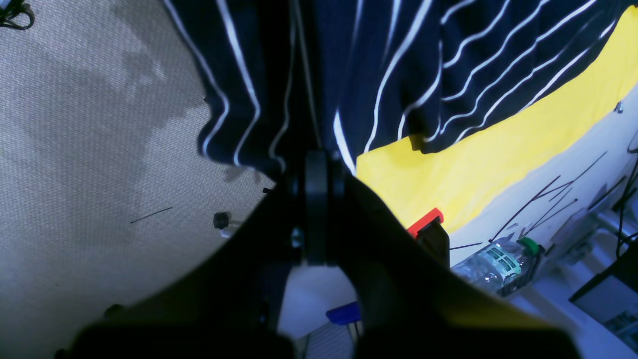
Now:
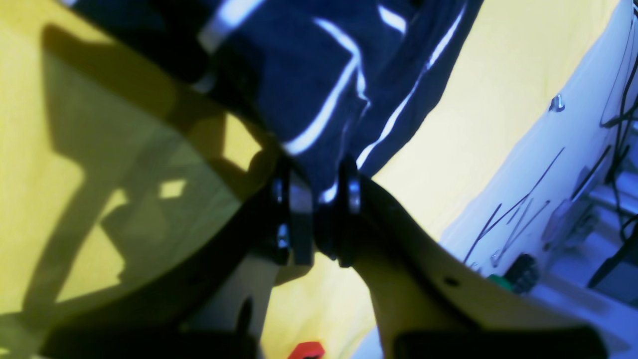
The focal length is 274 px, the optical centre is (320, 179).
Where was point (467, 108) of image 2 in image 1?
[585, 83]
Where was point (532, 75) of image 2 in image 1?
[620, 78]
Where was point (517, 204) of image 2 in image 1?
[564, 185]
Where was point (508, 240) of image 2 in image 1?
[539, 219]
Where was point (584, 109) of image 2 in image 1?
[630, 126]
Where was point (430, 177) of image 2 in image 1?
[546, 124]
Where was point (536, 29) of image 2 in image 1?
[636, 46]
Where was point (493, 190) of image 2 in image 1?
[560, 160]
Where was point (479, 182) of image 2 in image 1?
[559, 147]
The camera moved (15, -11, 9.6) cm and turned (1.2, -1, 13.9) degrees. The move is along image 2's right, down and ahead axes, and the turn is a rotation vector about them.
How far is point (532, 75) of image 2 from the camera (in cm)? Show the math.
In image 1: (620, 78)
Lens distortion: too large to triangulate
Depth by eye ≈ 20.8 cm
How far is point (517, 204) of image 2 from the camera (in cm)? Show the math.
In image 1: (564, 185)
Lens distortion: small
Corrected for the turn = (564, 185) rotated by (-1.2, 1, -13.9) degrees = (567, 131)
Disparity in y = 131 − 204 = -73 px
Pixels from centre = 131 − 179 = -48 px
Depth = (focal length × move down − pixels from centre × move ahead) / disparity = (274 × (-11) − (-48) × 9.6) / (-73) = (-3014 − (-460.8)) / (-73) = -2553.2 / (-73) = 35.0 cm
